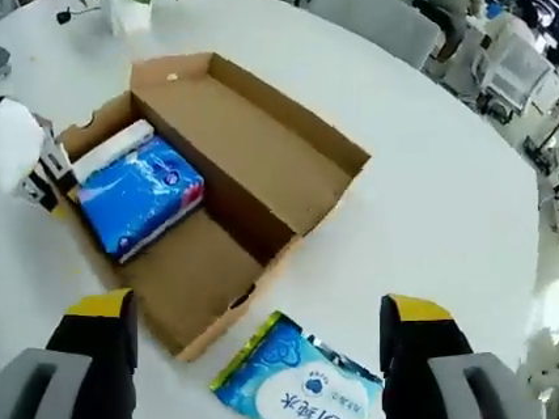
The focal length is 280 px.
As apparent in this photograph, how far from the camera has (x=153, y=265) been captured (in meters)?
0.295

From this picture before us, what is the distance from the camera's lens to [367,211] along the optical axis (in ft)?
1.320

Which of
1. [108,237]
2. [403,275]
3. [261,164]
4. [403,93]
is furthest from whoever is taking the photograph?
[403,93]

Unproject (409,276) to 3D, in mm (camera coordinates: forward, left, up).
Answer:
(362, -188, -101)

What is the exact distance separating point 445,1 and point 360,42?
153.1 centimetres

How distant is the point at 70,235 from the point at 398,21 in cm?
95.8

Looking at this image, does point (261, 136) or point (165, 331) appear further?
point (261, 136)

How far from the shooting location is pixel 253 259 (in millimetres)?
325

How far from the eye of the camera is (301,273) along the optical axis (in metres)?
0.339

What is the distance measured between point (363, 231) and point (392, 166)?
0.499ft

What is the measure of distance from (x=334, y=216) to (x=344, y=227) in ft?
0.070

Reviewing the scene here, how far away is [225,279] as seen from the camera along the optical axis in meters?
0.306

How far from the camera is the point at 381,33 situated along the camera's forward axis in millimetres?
700

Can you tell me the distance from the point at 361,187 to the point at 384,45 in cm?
59.5

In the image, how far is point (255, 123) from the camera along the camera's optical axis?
1.161ft

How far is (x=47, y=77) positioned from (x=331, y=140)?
2.081ft

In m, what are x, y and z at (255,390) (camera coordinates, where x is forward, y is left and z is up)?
(0.242, 0.017, -0.189)

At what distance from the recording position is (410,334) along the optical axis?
8.0 cm

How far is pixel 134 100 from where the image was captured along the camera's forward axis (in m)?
0.309

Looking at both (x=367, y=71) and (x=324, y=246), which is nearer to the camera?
(x=324, y=246)

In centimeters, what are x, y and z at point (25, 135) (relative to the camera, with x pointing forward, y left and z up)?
(15.4, 21.5, 5.6)

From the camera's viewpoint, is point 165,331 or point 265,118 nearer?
point 165,331

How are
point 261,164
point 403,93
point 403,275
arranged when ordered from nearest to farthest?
1. point 261,164
2. point 403,275
3. point 403,93
